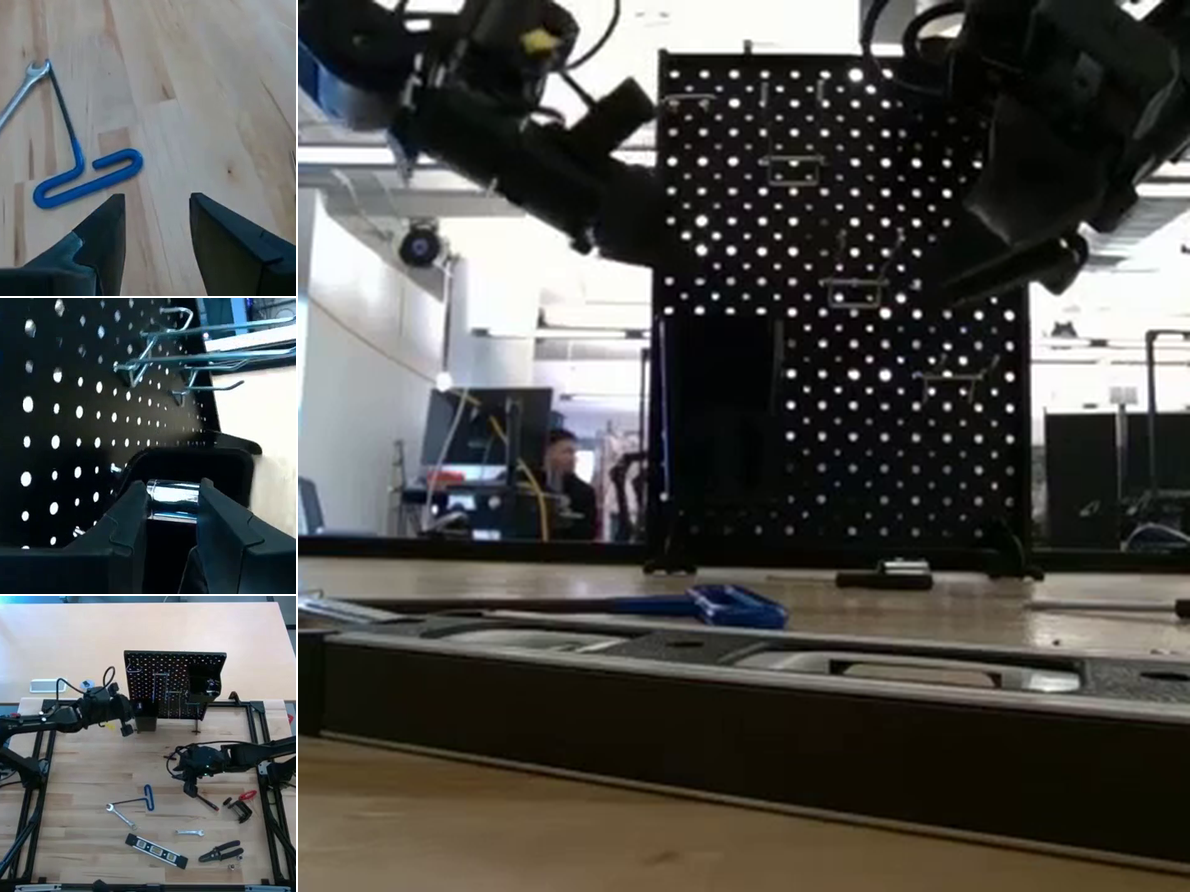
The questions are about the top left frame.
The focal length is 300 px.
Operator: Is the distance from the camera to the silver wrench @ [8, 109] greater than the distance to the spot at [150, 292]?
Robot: Yep.
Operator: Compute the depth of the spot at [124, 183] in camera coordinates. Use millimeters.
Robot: Looks like 265 millimeters.
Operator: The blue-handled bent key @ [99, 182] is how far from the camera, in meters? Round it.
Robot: Estimated at 0.26 meters.
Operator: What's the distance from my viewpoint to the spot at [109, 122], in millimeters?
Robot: About 299 millimeters from the camera.
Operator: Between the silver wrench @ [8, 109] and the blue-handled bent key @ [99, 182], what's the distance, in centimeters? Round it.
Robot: Around 14 centimeters, point to point.
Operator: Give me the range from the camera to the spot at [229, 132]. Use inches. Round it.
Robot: Its depth is about 11 inches.
